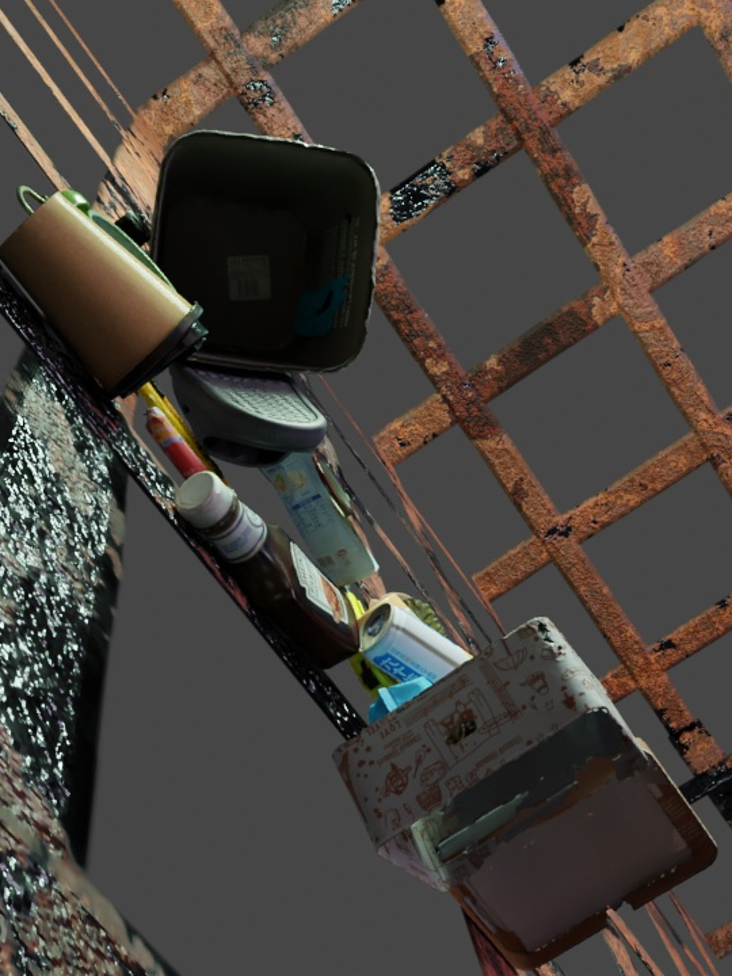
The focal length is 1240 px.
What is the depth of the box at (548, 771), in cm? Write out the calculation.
Edges: (437, 681), (602, 930)
True size ≈ 20.7 cm
Size in pixels = √((602 − 437)² + (930 − 681)²) = 299 px
Depth = focal length × true size ÷ size in pixels = 1240 × 20.7 ÷ 299 = 85.8 cm
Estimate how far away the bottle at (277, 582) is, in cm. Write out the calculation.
Edges: (188, 477), (350, 657)
True size ≈ 17.8 cm
Size in pixels = √((350 − 188)² + (657 − 477)²) = 242 px
Depth = focal length × true size ÷ size in pixels = 1240 × 17.8 ÷ 242 = 91.2 cm
